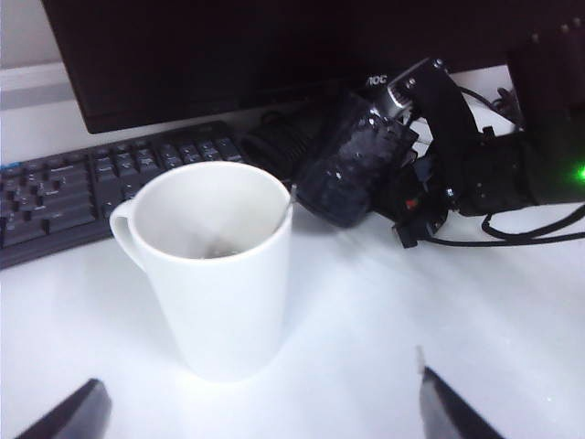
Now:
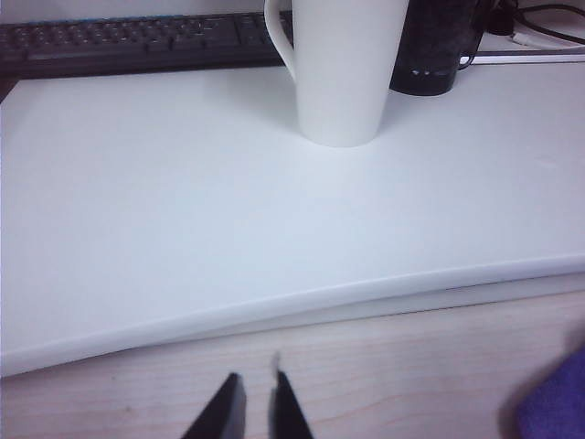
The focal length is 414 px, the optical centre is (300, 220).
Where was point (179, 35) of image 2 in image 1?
[13, 214]
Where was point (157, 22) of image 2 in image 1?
out of view
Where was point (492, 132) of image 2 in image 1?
[402, 304]
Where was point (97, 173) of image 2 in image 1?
out of view
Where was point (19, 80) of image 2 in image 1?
out of view
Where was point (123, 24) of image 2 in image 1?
out of view
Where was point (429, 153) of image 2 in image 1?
[340, 362]
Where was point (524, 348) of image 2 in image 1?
out of view
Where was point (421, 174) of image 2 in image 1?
[337, 409]
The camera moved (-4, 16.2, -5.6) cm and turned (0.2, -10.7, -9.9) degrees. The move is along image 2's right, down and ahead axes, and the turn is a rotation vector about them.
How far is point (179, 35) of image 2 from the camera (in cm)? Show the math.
Same point in image 1: (13, 214)
Lens distortion: small
Corrected for the turn = (13, 214) rotated by (-0.2, 10.7, 9.9) degrees = (120, 178)
Shift in y = 178 - 35 = 143 px
Pixels from centre = 178 - 220 = -42 px
Depth = (focal length * move down - pixels from centre * move ahead) / shift = (414 * 16.2 - (-42) * (-5.6)) / 143 = (6706.8 - 235.2) / 143 = 6471.6 / 143 = 45.3 cm
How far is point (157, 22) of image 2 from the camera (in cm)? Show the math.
Same point in image 1: out of view, so can't triangulate
Depth by eye ≈ 49.2 cm
